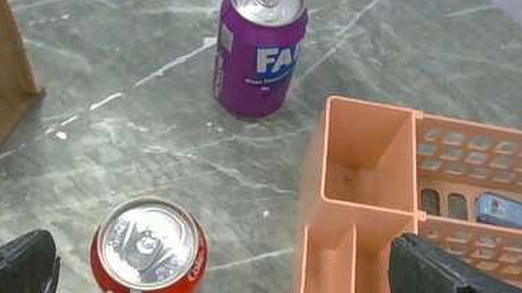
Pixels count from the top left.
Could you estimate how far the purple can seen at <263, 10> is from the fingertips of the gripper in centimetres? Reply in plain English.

About 27.9 centimeters.

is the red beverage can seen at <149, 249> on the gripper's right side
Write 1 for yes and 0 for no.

0

